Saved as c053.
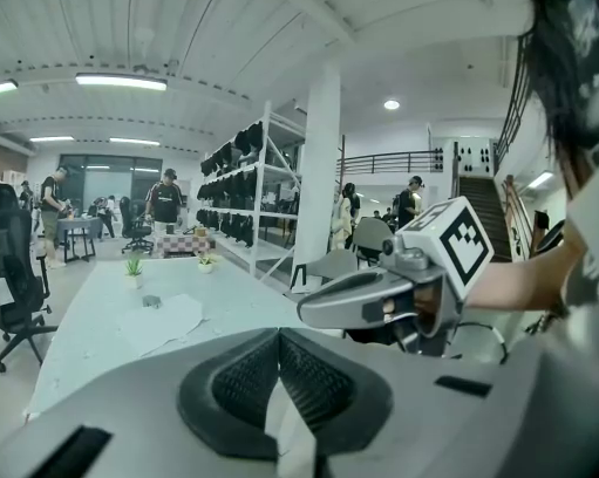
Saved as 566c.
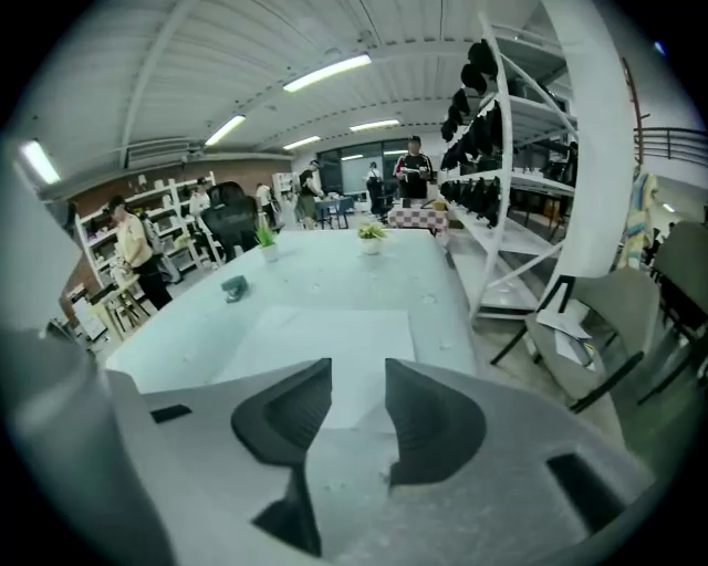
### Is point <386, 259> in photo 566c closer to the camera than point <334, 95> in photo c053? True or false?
True.

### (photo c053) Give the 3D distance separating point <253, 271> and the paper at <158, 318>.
1.25 meters.

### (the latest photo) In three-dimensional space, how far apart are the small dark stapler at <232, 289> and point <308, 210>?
3.56 meters.

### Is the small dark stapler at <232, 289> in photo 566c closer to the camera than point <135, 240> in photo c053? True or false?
True.

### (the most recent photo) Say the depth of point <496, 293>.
1.10 meters.

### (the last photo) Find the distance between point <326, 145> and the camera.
4.71 meters.

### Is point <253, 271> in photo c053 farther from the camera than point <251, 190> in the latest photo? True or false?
False.

